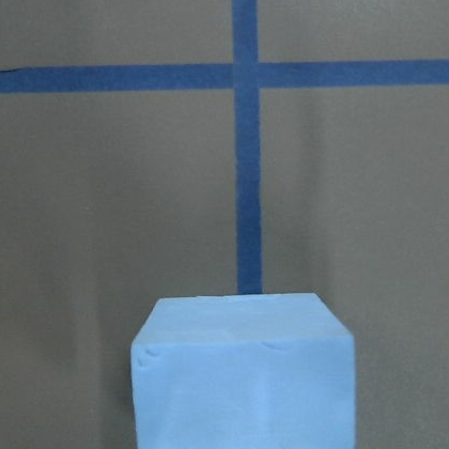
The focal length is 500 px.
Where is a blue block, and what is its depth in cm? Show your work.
Pixel: (235, 371)
Edge pixels: (132, 371), (354, 371)
Apparent size = 354 - 132 = 222 px
Real size ≈ 6.0 cm
Depth = focal length × real size / apparent size = 500 × 6.0 / 222 = 13.5 cm
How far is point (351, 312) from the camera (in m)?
0.194
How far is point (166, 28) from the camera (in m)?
0.190
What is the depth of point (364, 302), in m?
0.194
